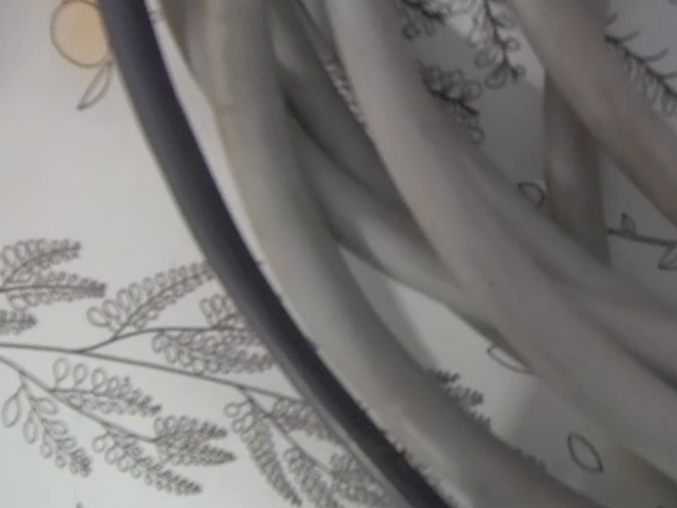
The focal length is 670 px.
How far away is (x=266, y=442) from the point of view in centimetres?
11.1

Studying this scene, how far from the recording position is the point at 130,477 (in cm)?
12.3

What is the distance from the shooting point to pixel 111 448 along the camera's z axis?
0.124 m

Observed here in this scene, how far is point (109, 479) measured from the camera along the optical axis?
0.125m

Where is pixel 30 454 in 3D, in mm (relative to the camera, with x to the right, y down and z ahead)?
(-45, 29, 130)

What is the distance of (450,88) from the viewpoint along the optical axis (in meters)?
0.090

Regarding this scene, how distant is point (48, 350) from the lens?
12.6cm

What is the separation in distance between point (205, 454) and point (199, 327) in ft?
0.061

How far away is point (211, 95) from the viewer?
0.088 metres

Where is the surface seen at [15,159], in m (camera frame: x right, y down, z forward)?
(-0.045, -0.013, 0.123)

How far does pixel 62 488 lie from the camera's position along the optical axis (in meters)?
0.129

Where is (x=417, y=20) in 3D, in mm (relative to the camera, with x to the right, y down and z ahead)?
(11, -29, 91)

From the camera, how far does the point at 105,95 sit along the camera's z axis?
11.5cm
